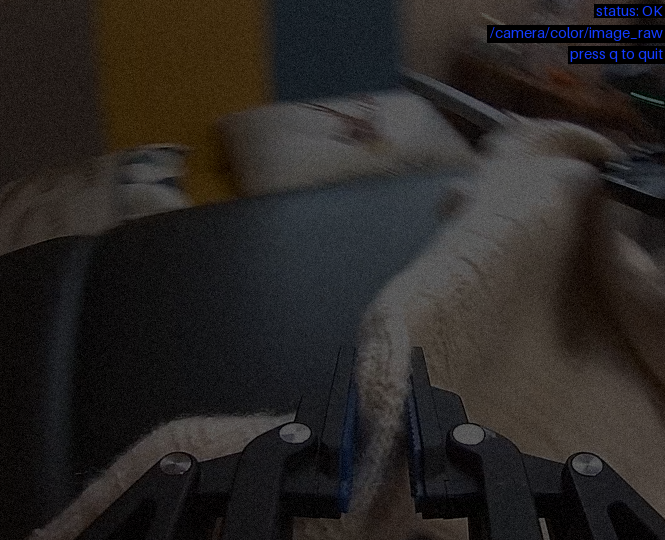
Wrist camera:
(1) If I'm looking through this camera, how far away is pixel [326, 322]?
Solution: 293 millimeters
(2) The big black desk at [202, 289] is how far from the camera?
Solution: 320 millimeters
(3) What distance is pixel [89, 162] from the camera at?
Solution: 666 millimeters
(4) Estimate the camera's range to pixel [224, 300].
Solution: 309 millimeters
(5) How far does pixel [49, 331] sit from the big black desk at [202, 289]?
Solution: 150 millimeters
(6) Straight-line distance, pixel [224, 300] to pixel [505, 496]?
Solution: 279 millimeters
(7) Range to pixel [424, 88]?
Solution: 900 millimeters
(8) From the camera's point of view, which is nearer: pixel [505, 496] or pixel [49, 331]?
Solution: pixel [505, 496]
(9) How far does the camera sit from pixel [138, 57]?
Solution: 689 millimeters
